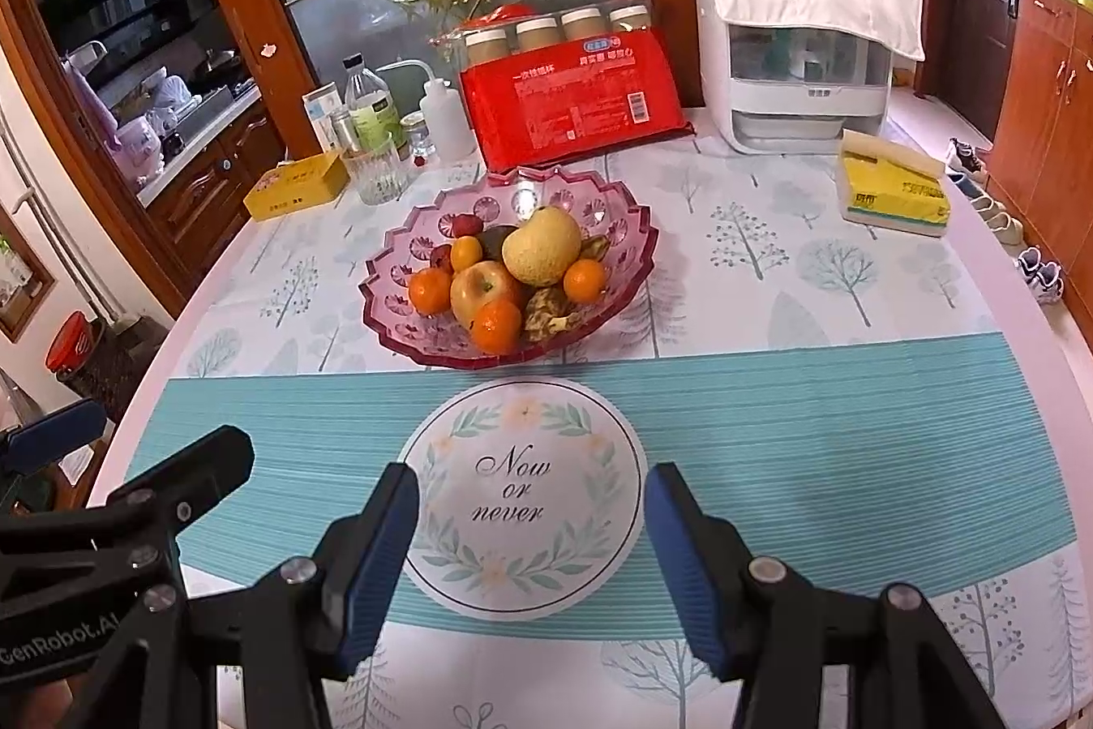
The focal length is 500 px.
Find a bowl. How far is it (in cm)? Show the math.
Position in the image: (602, 207)
Edges: (366, 323), (649, 212)
Span in pixels = √((649 − 366)² + (323 − 212)²) = 304 px
Actual span ≈ 27.2 cm
Depth = focal length × actual span ÷ span in pixels = 500 × 27.2 ÷ 304 = 44.7 cm
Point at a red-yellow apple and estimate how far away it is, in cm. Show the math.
Position in the image: (486, 280)
Edges: (451, 307), (510, 274)
Span in pixels = √((510 − 451)² + (307 − 274)²) = 68 px
Actual span ≈ 5.9 cm
Depth = focal length × actual span ÷ span in pixels = 500 × 5.9 ÷ 68 = 43.4 cm
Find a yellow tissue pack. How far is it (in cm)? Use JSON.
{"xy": [886, 186], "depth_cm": 42.5}
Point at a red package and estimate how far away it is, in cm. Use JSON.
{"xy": [589, 94], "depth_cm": 58.7}
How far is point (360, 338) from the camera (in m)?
0.508
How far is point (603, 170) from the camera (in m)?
0.624
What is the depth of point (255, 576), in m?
0.347
